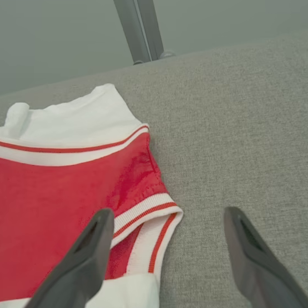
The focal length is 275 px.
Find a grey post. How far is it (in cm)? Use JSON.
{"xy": [139, 25], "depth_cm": 56.4}
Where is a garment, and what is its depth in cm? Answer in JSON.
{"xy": [25, 190], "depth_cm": 21.2}
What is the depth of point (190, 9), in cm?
53.8
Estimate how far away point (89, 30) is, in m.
0.57
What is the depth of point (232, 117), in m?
0.23
